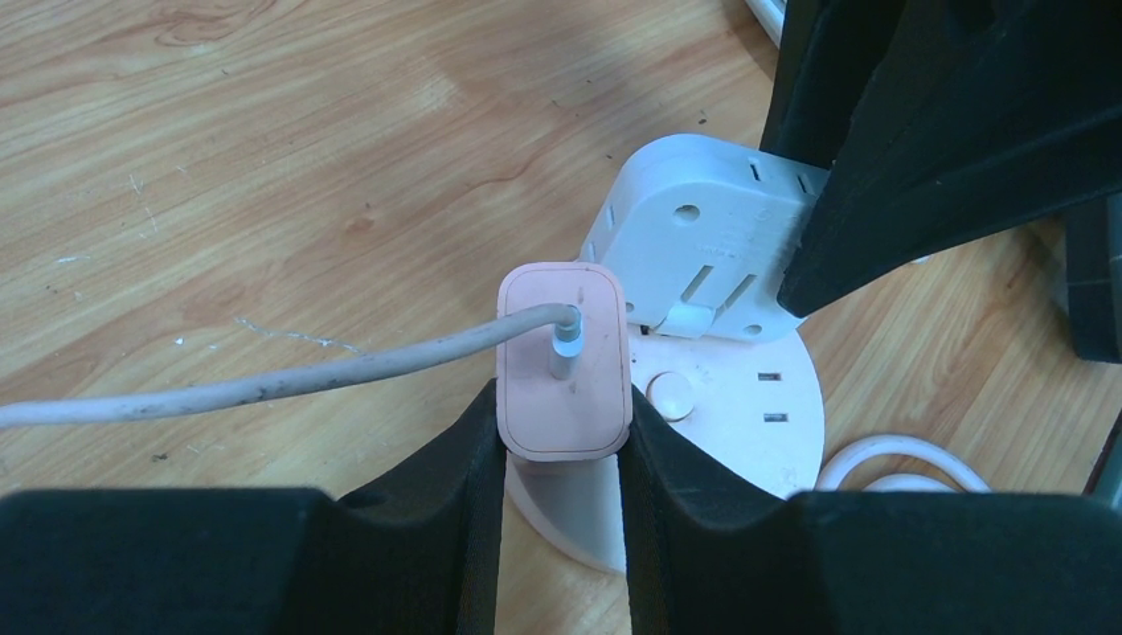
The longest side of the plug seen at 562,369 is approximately 41 mm.
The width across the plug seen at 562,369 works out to 26 mm.
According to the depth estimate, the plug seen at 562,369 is 111 mm from the camera.
